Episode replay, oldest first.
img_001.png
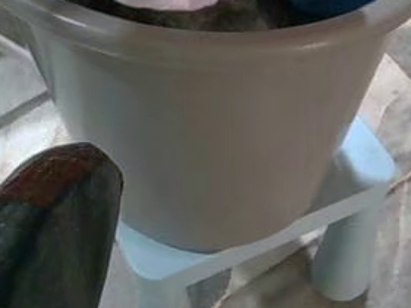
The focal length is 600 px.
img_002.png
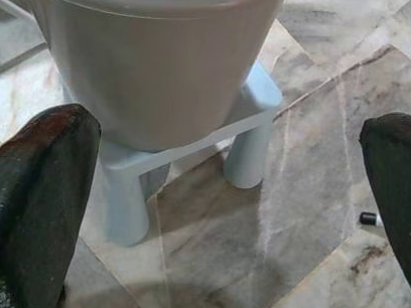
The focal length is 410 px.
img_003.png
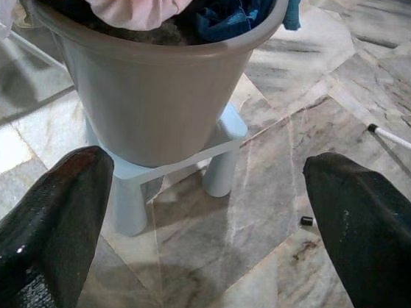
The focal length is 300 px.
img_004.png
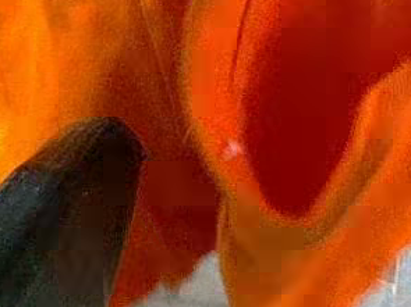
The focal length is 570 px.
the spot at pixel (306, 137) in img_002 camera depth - 38 inches.
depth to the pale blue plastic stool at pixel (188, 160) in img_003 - 25 inches.
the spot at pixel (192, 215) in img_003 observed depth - 34 inches.
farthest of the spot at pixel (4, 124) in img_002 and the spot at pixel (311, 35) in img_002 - The spot at pixel (311, 35) in img_002.
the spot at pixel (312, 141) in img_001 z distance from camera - 18 inches.
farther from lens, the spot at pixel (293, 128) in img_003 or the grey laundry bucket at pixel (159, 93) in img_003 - The spot at pixel (293, 128) in img_003.
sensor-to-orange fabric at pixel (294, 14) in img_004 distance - 3 inches.
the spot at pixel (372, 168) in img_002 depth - 4 inches.
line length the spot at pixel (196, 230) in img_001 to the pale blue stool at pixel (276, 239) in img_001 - 5 inches.
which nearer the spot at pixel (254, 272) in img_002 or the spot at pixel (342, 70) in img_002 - The spot at pixel (254, 272) in img_002.
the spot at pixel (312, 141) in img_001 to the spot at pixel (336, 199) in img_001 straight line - 8 inches.
